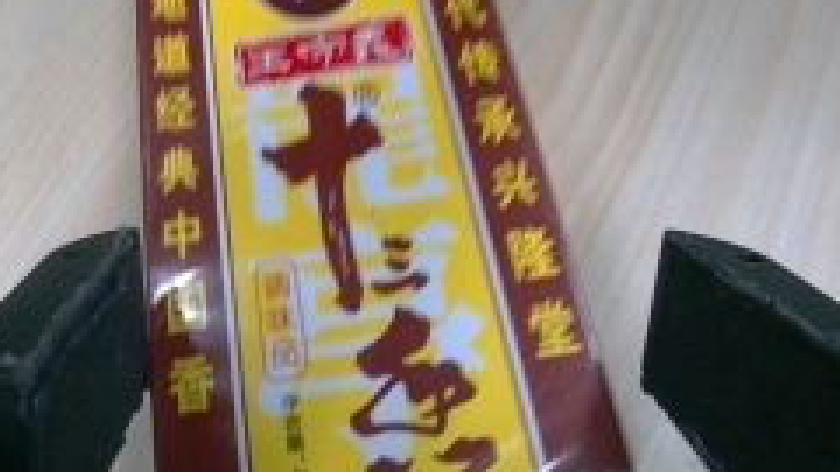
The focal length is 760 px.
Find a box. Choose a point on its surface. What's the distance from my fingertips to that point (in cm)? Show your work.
Where the fingertips would meet: at (397, 281), depth ≈ 11.4 cm
Box: at (379, 396), depth ≈ 9.6 cm
Ahead = object depth − fingertip depth = 9.6 − 11.4 = -1.8 cm
Right of the fingertips ≈ -0.4 cm
Down from the fingertips ≈ 1.4 cm
Total distance = √(ahead² + right² + down²) = √((-1.8)² + (-0.4)² + 1.4²) = 2.3 cm
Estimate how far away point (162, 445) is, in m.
0.10
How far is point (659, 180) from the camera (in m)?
0.13
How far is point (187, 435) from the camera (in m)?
0.10
